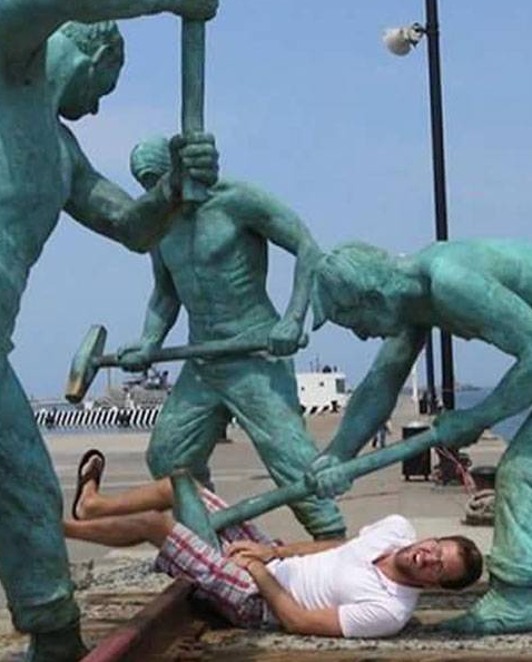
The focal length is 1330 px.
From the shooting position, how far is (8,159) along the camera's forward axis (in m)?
3.72

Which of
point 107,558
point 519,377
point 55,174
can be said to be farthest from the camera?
point 107,558

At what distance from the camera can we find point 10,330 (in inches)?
146

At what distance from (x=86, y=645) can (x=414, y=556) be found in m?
1.26

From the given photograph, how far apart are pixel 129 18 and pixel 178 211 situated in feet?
3.32

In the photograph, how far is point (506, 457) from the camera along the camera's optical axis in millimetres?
5323

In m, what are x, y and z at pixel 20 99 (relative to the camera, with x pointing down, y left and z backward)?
(-0.66, 0.70, -3.77)

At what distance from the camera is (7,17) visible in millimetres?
3586

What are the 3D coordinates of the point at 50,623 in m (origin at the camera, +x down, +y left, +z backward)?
(0.91, 0.67, -4.12)

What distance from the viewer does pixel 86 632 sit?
5.13 metres

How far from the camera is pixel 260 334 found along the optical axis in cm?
659

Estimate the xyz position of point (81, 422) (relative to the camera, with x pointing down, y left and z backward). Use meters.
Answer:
(3.04, 6.11, -43.84)

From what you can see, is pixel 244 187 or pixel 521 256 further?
pixel 244 187

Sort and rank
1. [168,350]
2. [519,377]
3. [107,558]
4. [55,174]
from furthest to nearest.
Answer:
1. [107,558]
2. [168,350]
3. [519,377]
4. [55,174]

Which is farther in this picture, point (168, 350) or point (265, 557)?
point (168, 350)

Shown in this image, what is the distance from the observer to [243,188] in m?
6.72

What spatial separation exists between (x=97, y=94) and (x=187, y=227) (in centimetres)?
244

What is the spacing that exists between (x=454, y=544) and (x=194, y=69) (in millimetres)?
2008

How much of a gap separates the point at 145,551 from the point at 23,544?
5229 mm

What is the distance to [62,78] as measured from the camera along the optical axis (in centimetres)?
416

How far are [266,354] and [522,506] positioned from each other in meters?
1.78

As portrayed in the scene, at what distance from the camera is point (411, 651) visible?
472 cm

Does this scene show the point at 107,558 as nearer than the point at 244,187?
No
